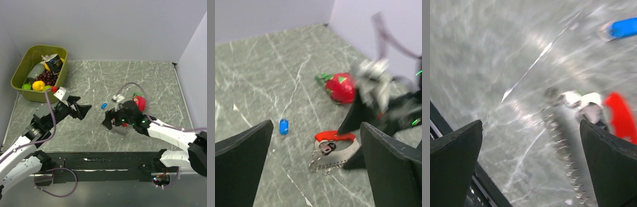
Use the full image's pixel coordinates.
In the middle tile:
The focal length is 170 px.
Which way should the end effector shift to line up with the tiny blue-headed metal key at pixel (284, 127), left or right? Left
How far must the jaws travel forward to reach the level of the tiny blue-headed metal key at pixel (284, 127) (m)? Approx. 0.156 m
